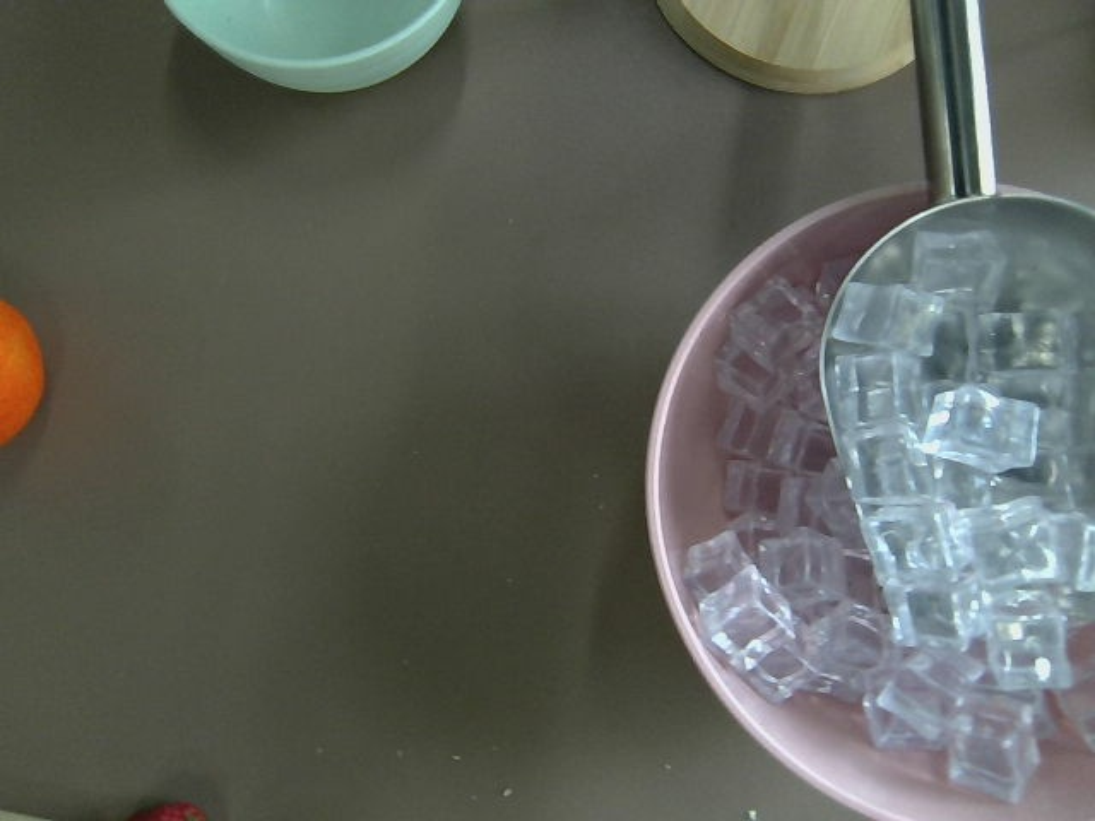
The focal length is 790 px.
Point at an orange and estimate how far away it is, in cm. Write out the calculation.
Pixel: (21, 351)
Opposite edges: (22, 315), (22, 428)
Span in the image = 428 - 315 = 113 px
Real span: about 4.7 cm
Depth = focal length * real span / span in the image = 790 * 4.7 / 113 = 32.9 cm
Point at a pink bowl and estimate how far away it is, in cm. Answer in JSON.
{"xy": [815, 734], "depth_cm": 26.7}
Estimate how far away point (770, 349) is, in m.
0.287
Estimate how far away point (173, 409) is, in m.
0.346
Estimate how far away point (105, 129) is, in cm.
36.4
